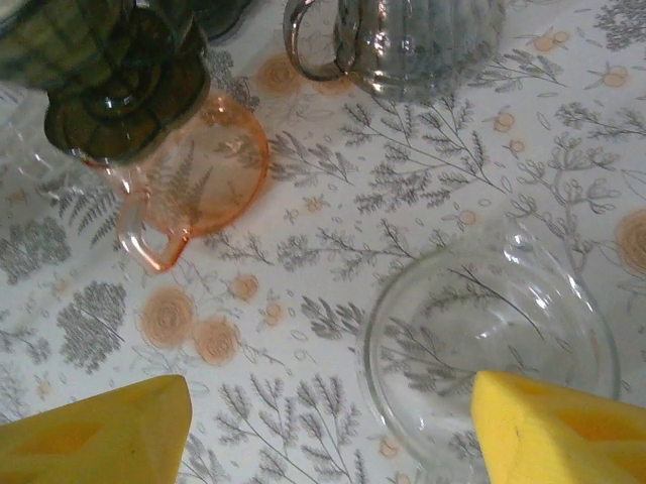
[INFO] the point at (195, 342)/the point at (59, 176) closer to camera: The point at (195, 342)
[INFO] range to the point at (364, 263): 24 centimeters
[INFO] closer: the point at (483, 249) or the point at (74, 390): The point at (483, 249)
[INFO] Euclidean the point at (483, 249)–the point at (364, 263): 7 centimeters
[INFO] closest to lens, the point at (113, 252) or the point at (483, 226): The point at (483, 226)
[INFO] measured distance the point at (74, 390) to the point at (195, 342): 9 centimeters
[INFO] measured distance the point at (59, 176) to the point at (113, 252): 9 centimeters
